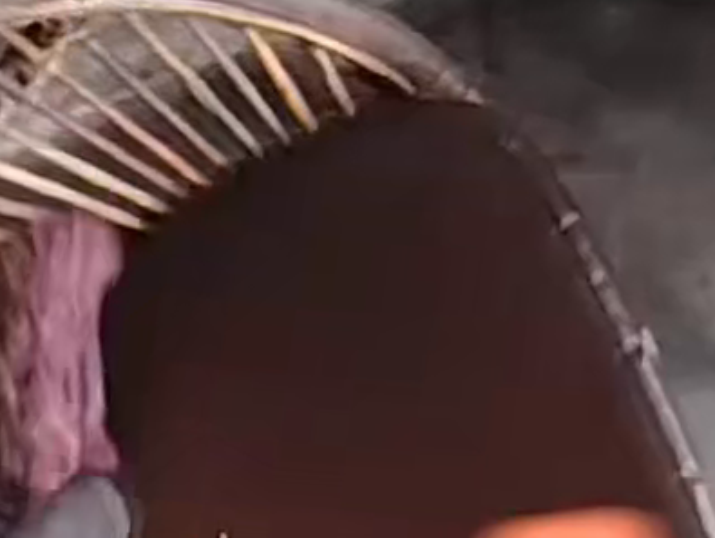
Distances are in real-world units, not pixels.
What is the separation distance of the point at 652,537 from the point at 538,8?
0.531 m

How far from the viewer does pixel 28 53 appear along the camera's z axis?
24.95 inches

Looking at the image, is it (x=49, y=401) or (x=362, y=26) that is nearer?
(x=49, y=401)

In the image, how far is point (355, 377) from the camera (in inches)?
32.16

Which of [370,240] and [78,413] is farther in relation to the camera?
[370,240]

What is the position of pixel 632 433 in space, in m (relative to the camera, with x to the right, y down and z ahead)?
(0.148, 0.089, 0.717)

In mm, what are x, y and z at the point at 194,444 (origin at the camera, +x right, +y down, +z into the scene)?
(-102, 110, 819)

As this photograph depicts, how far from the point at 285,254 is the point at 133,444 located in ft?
0.508

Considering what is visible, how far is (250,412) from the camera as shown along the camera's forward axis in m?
0.824

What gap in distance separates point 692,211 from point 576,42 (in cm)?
17.8

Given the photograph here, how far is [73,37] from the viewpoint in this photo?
2.102ft

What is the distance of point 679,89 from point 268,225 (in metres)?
0.449

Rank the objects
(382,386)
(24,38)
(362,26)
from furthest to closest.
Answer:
(382,386), (362,26), (24,38)

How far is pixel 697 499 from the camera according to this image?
0.716m

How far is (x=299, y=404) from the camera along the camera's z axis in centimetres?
82.1

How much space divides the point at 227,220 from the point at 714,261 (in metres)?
0.475

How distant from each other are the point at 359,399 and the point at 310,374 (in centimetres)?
3.7

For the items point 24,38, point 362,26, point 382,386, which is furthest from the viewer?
point 382,386

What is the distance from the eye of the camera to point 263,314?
841 millimetres

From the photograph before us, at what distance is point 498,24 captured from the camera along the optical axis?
1103mm

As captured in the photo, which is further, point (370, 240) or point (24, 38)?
point (370, 240)

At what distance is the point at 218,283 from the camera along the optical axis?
0.850m

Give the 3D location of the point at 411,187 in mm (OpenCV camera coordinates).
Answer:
(33, -50, 821)
